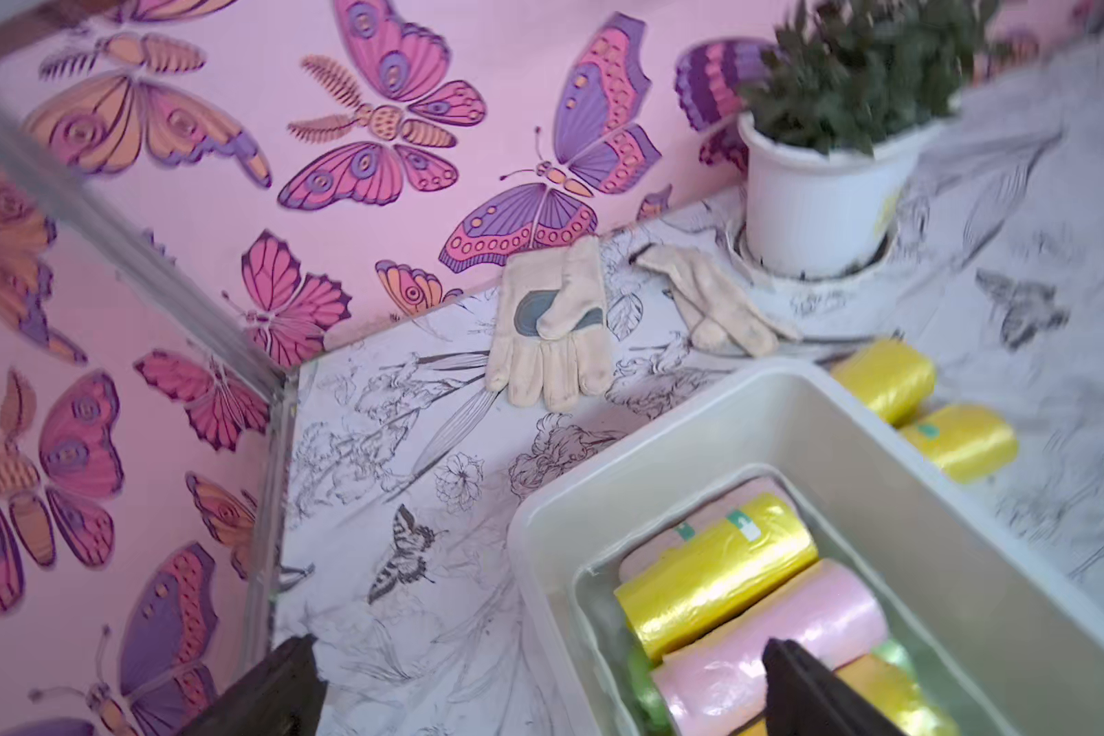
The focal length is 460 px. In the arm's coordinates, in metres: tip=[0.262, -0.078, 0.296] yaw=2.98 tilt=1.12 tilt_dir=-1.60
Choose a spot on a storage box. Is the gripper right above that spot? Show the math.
Storage box: pixel (1058, 697)
Going straight down, the gripper lands at: (647, 731)
Error right in the image ≈ 0.182 m
Error up in the image ≈ 0.007 m
Image right, in the arm's axes = (cos(yaw), sin(yaw)) = (cos(2.98), sin(2.98)) = (-0.987, 0.161)
Image up, in the arm's axes = (-sin(yaw), cos(yaw)) = (-0.161, -0.987)
Move = error right × image right + error up × image up = 0.182 × (-0.987, 0.161) + 0.007 × (-0.161, -0.987) = (-0.181, 0.022) m
New position = tip + move = (0.262, -0.078) + (-0.181, 0.022) = (0.081, -0.056) m
Distance to move = √((-0.181)² + 0.022²) = 0.182 m
Lined up (within 0.02 m)? 0.182 ≥ 0.02, so no
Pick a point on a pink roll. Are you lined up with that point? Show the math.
Pink roll: pixel (824, 611)
Going straight down, the gripper lands at: (647, 731)
Error right in the image ≈ 0.107 m
Error up in the image ≈ 0.049 m
Image right, in the arm's axes = (cos(yaw), sin(yaw)) = (cos(2.98), sin(2.98)) = (-0.987, 0.161)
Image up, in the arm's axes = (-sin(yaw), cos(yaw)) = (-0.161, -0.987)
Move = error right × image right + error up × image up = 0.107 × (-0.987, 0.161) + 0.049 × (-0.161, -0.987) = (-0.113, -0.031) m
New position = tip + move = (0.262, -0.078) + (-0.113, -0.031) = (0.149, -0.109) m
Distance to move = √((-0.113)² + (-0.031)²) = 0.117 m
Lined up (within 0.02 m)? 0.117 ≥ 0.02, so no
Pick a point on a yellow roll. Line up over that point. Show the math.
Yellow roll: pixel (714, 574)
Going straight down, the gripper lands at: (647, 731)
Error right in the image ≈ 0.053 m
Error up in the image ≈ 0.072 m
Image right, in the arm's axes = (cos(yaw), sin(yaw)) = (cos(2.98), sin(2.98)) = (-0.987, 0.161)
Image up, in the arm's axes = (-sin(yaw), cos(yaw)) = (-0.161, -0.987)
Move = error right × image right + error up × image up = 0.053 × (-0.987, 0.161) + 0.072 × (-0.161, -0.987) = (-0.064, -0.063) m
New position = tip + move = (0.262, -0.078) + (-0.064, -0.063) = (0.198, -0.141) m
Distance to move = √((-0.064)² + (-0.063)²) = 0.090 m
Lined up before the move (within 0.02 m)? 0.090 ≥ 0.02, so no
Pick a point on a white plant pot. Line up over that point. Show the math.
White plant pot: pixel (820, 204)
Going straight down, the gripper lands at: (647, 731)
Error right in the image ≈ 0.196 m
Error up in the image ≈ 0.347 m
Image right, in the arm's axes = (cos(yaw), sin(yaw)) = (cos(2.98), sin(2.98)) = (-0.987, 0.161)
Image up, in the arm's axes = (-sin(yaw), cos(yaw)) = (-0.161, -0.987)
Move = error right × image right + error up × image up = 0.196 × (-0.987, 0.161) + 0.347 × (-0.161, -0.987) = (-0.249, -0.311) m
New position = tip + move = (0.262, -0.078) + (-0.249, -0.311) = (0.013, -0.389) m
Distance to move = √((-0.249)² + (-0.311)²) = 0.398 m
Lined up before the move (within 0.02 m)? 0.398 ≥ 0.02, so no
